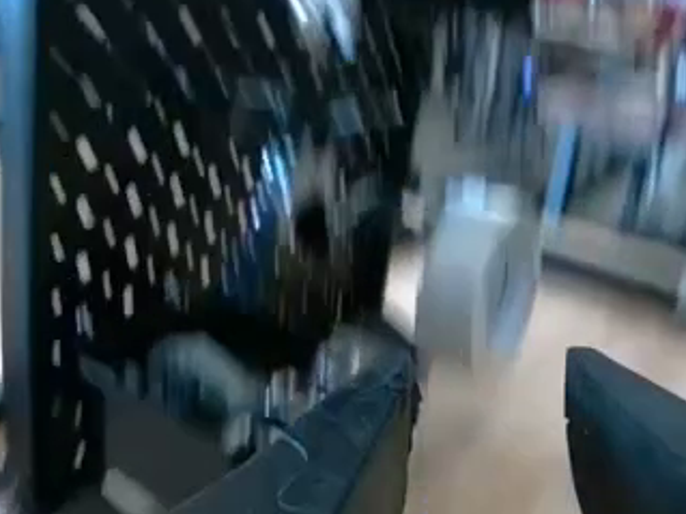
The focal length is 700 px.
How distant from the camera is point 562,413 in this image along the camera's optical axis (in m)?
0.486

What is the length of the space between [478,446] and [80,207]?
286 mm

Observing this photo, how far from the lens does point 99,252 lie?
11.62 inches

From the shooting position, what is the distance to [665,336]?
24.62 inches

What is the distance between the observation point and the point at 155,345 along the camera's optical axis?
0.309 metres

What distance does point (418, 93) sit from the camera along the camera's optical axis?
0.510 metres

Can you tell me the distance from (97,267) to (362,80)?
0.212 metres

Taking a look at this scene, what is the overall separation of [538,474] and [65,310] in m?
0.288

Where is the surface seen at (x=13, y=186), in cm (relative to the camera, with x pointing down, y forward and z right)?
(-2.4, 25.4, -11.2)

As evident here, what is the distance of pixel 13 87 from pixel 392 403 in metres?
0.203

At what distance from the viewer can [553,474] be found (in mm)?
421

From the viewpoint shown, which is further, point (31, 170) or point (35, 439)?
point (35, 439)

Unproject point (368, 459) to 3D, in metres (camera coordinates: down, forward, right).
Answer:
(0.020, 0.070, 0.003)

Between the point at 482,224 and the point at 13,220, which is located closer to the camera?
the point at 13,220

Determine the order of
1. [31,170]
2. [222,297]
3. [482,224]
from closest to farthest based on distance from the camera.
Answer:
[31,170] < [222,297] < [482,224]

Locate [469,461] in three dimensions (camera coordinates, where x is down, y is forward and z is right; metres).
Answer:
(0.128, 0.428, 0.080)

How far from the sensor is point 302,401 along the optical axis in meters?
0.296

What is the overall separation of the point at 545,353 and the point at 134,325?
1.202 ft

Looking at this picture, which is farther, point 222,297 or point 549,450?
point 549,450

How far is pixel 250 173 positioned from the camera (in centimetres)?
35.9

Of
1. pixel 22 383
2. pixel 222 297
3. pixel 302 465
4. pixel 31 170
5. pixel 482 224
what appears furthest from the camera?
pixel 482 224

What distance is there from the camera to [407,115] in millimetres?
504

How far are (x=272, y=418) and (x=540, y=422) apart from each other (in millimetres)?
255
